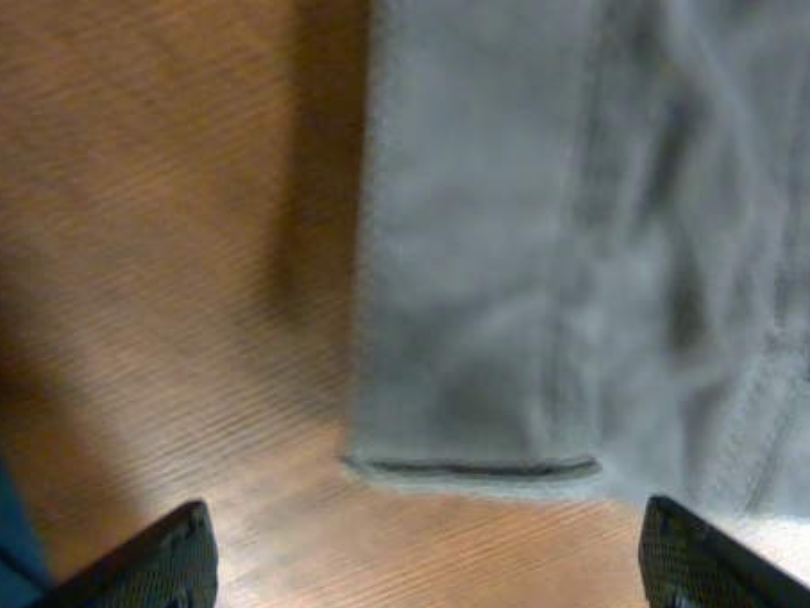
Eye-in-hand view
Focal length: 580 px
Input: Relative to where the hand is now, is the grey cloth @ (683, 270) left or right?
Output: right
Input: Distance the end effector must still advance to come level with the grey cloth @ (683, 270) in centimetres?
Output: 4.6 cm
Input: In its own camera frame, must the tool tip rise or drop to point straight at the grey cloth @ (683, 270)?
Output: up
